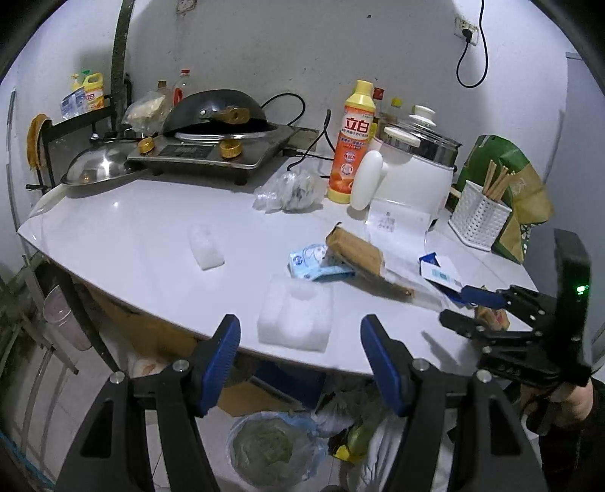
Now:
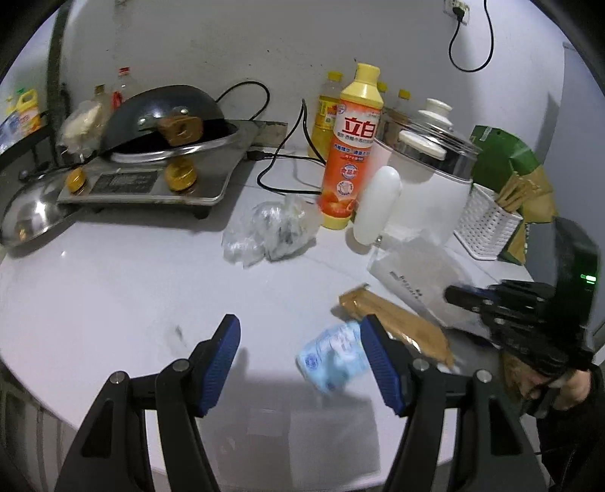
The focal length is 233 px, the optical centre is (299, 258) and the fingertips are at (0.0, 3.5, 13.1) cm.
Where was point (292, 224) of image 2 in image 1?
[301, 182]
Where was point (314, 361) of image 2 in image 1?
[300, 260]
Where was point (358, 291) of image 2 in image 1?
[336, 229]
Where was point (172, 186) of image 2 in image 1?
[223, 155]
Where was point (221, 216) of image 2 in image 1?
[256, 185]
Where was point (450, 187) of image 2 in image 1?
[431, 171]
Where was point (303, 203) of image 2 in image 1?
[314, 175]
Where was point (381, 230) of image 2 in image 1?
[370, 199]
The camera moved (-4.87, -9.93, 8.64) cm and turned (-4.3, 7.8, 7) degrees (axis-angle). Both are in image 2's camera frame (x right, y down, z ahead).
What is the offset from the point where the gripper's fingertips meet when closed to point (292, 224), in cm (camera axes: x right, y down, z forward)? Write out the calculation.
Same point in image 1: (301, 182)
Lens distortion: small
With the camera's turn undone = (301, 182) rotated by (4.3, -7.8, -7) degrees = (258, 163)
Disparity in y = 163 - 224 = -61 px
Pixels from centre = 163 - 258 = -95 px
Depth = (focal length * move down - pixels from centre * move ahead) / disparity = (233 * (-9.93) - (-95) * 8.64) / (-61) = (-2313.69 - (-820.8)) / (-61) = -1492.89 / (-61) = 24.5 cm
Right of the camera = (x - centre x) * depth / focal length = (292 - 299) * 24.5 / 233 = -0.7 cm
Down from the camera = (y - centre y) * depth / focal length = (224 - 258) * 24.5 / 233 = -3.6 cm
Offset = (right, down, depth) - fingertips = (-0.7, -3.6, 24.5) - (0.0, 3.5, 13.1) = (-0.7, -7.1, 11.4) cm
Would closing now pinch that exact spot? no
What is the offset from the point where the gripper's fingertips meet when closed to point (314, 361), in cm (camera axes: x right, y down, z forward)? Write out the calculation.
Same point in image 1: (300, 260)
Lens distortion: small
With the camera's turn undone = (300, 260) rotated by (4.3, -7.8, -7) degrees = (267, 244)
Disparity in y = 244 - 361 = -117 px
Pixels from centre = 244 - 258 = -14 px
Depth = (focal length * move down - pixels from centre * move ahead) / disparity = (233 * (-9.93) - (-14) * 8.64) / (-117) = (-2313.69 - (-120.96)) / (-117) = -2192.73 / (-117) = 18.7 cm
Right of the camera ~ 1.3 cm
Down from the camera ~ 8.9 cm
Offset = (right, down, depth) - fingertips = (1.3, 8.9, 18.7) - (0.0, 3.5, 13.1) = (1.3, 5.4, 5.6) cm
Would closing now pinch that exact spot? no
